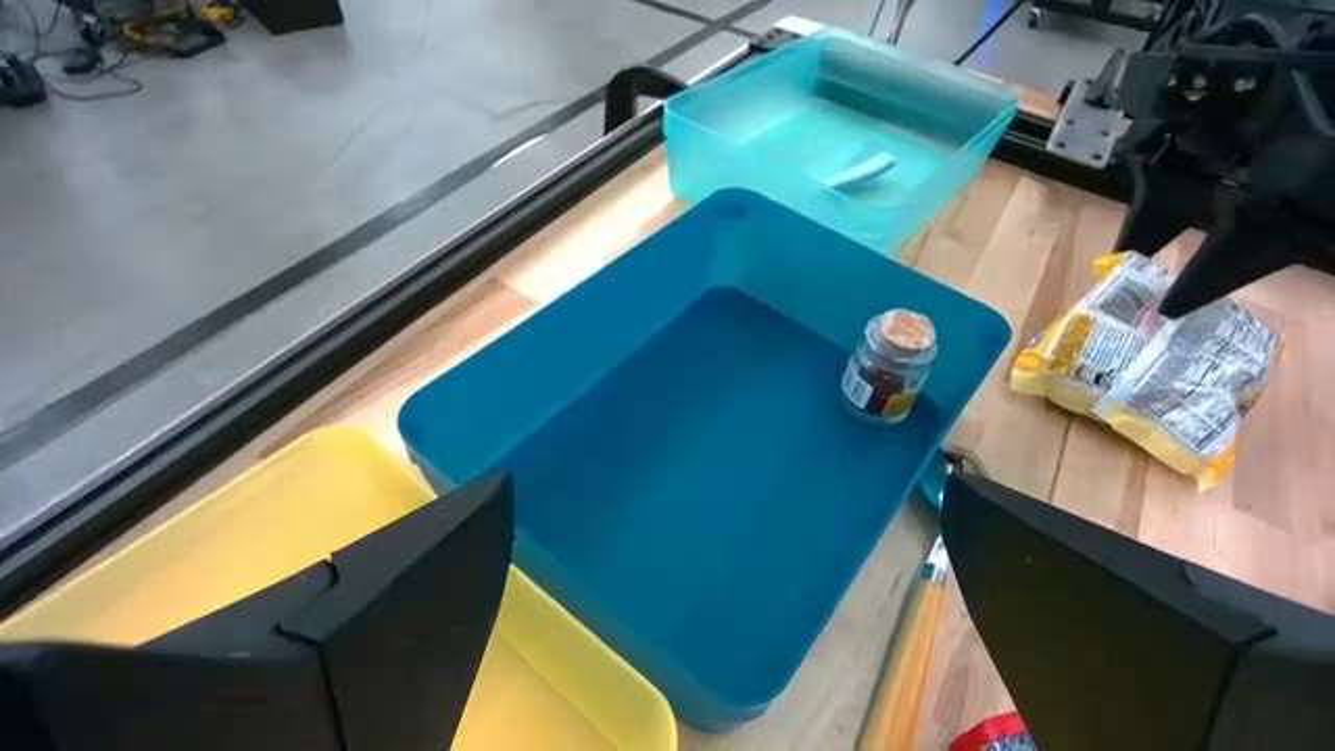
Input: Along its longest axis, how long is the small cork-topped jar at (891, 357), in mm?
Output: 65mm
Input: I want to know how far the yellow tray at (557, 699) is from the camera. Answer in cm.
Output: 26.9cm
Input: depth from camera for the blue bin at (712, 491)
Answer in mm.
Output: 344mm
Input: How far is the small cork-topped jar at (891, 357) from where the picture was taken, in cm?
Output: 34.6cm
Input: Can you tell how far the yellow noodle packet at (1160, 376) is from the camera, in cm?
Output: 36.7cm
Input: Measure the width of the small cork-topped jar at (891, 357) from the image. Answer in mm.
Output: 38mm
